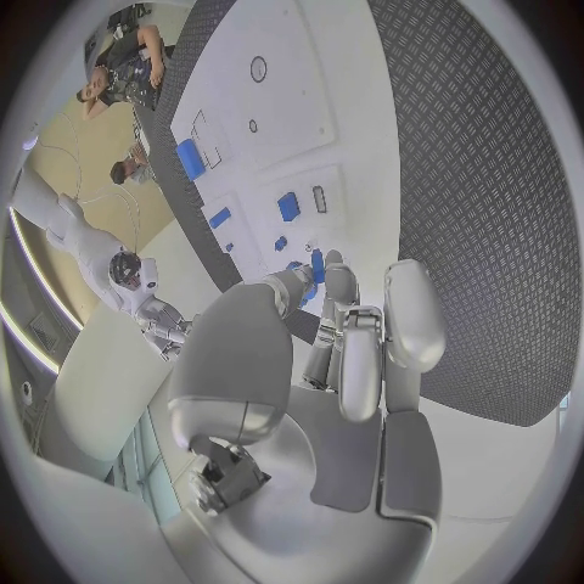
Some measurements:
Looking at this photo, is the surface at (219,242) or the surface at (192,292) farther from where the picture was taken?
The surface at (192,292), I'd say.
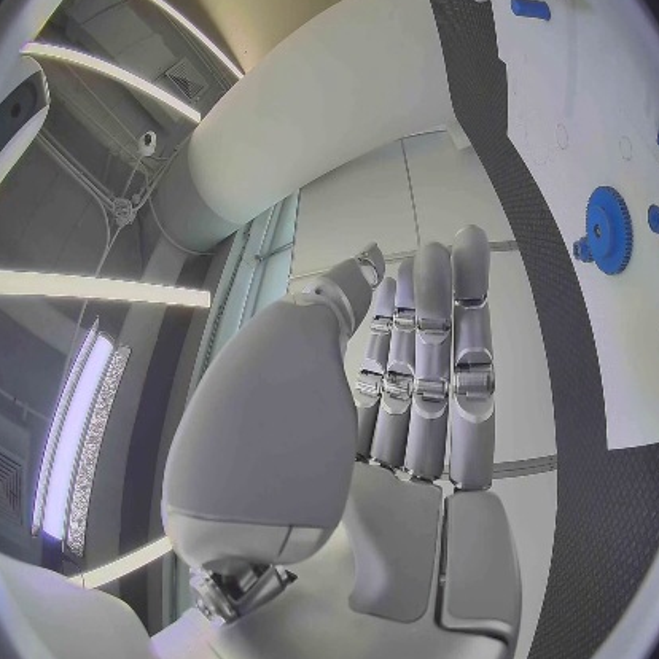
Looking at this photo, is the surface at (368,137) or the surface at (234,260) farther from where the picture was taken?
The surface at (234,260), I'd say.
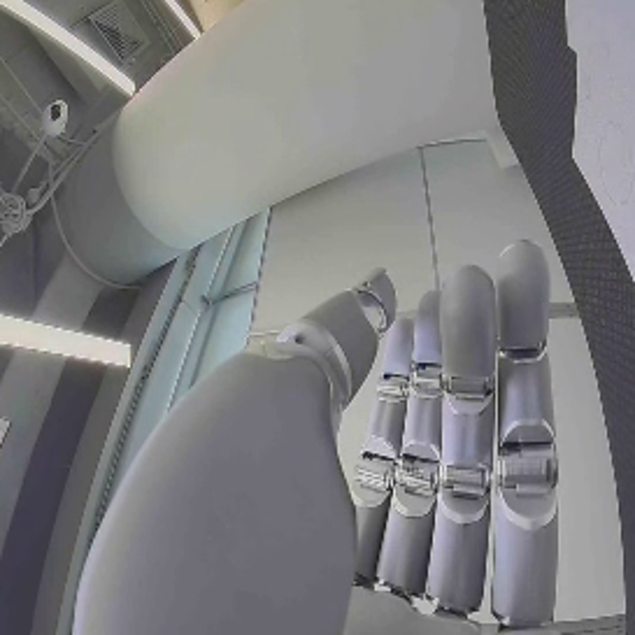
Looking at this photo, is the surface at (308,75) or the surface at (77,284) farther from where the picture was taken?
The surface at (77,284), I'd say.
